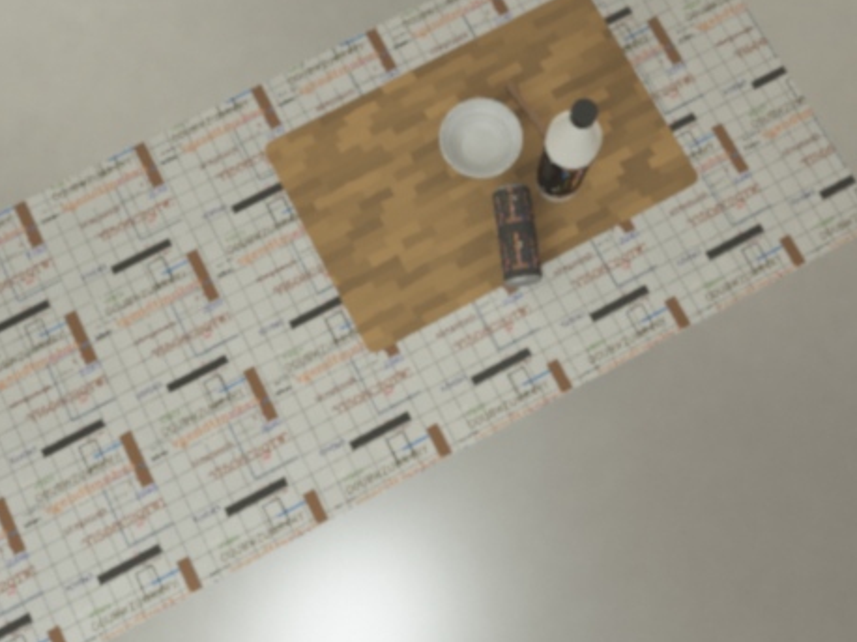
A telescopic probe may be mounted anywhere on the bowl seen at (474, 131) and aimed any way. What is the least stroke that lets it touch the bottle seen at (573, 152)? 3.1 cm.
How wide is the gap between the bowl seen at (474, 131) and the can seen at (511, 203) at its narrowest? 2.1 cm.
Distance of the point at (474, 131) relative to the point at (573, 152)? 21.4 cm.
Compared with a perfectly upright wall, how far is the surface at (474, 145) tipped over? 89 deg.
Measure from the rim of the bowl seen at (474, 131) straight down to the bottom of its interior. 2.8 cm.
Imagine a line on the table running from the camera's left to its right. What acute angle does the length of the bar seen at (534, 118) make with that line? 54 deg.
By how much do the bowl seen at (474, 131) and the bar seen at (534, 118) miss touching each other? 3.1 cm.
